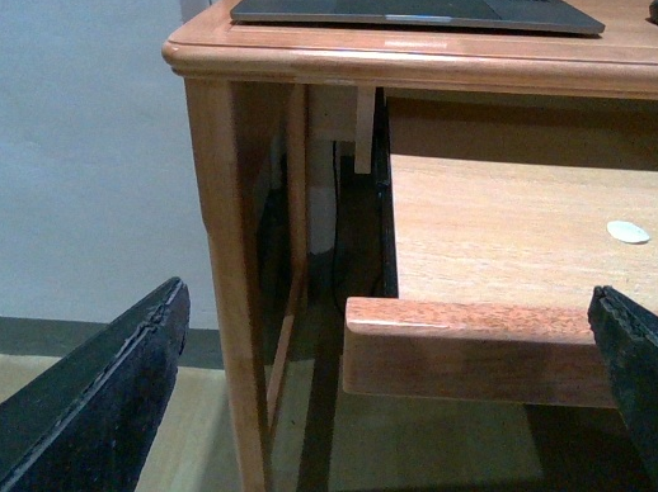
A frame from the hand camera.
Prompt: Is 0.3 m more than the distance from the fingertips to the pulled-out keyboard tray located at (471, 326)?
Response: Yes.

